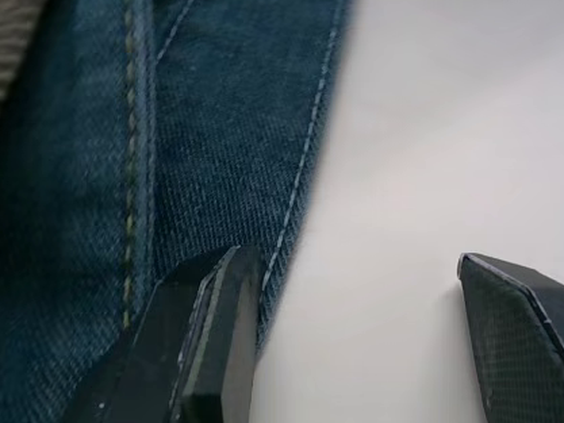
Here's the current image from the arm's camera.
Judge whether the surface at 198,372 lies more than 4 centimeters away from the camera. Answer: Yes
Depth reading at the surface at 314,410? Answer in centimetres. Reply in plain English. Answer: The image puts the surface at 314,410 at a depth of 8.9 centimeters.
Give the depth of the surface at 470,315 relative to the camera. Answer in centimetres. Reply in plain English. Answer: From the viewpoint of this photo, the surface at 470,315 is 9.6 centimeters away.
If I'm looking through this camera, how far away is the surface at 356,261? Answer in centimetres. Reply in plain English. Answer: From where the picture was taken, the surface at 356,261 is about 10.6 centimeters away.
